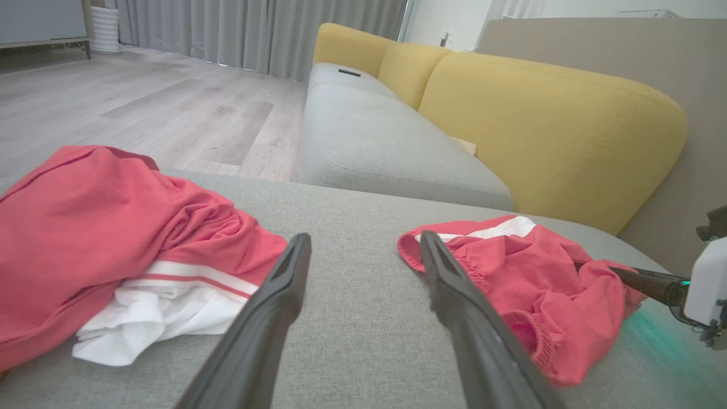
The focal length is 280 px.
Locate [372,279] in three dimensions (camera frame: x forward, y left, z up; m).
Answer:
(0.265, -0.008, -0.060)

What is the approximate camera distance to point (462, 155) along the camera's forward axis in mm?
842

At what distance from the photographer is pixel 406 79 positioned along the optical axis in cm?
182.9

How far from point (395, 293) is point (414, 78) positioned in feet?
5.677

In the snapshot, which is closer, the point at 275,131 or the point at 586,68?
the point at 586,68

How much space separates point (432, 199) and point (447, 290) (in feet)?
2.025

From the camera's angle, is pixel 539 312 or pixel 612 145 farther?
pixel 612 145

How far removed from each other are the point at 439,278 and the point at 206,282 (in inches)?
7.39

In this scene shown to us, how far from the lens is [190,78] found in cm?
227.6

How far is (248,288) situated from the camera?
215mm

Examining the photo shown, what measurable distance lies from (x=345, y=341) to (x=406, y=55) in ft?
6.964

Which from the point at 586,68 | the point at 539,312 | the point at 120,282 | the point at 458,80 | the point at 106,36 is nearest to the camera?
the point at 120,282

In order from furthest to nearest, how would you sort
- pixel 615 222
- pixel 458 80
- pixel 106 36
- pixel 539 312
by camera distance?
pixel 106 36 > pixel 458 80 > pixel 615 222 > pixel 539 312

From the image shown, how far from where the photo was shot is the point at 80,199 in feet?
0.579

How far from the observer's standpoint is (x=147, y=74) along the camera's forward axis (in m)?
2.072

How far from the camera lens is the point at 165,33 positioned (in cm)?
288.8

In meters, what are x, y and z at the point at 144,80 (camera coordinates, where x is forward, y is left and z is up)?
(1.904, 1.558, 0.969)

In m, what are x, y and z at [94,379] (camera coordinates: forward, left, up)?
(0.150, 0.155, -0.094)

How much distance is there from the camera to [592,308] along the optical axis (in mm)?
250

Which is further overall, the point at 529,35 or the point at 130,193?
the point at 529,35

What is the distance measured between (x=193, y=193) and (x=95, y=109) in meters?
1.719

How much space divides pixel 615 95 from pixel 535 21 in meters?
0.899

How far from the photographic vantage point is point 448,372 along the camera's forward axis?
0.679ft
